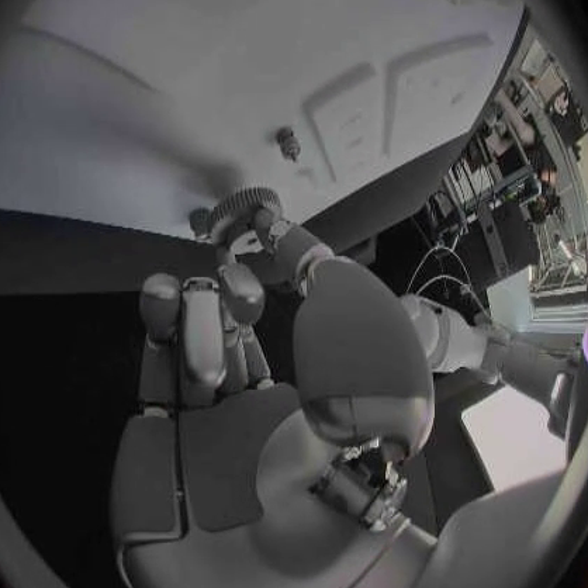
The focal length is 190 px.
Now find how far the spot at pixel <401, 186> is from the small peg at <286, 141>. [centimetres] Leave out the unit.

28.7

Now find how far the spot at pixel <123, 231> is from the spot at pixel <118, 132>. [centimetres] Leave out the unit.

10.0

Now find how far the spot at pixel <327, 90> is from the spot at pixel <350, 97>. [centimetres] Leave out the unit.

1.7

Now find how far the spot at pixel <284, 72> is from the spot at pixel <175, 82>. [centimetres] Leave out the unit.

5.8

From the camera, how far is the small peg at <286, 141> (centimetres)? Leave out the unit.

11.4

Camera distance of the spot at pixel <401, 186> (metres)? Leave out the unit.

0.300

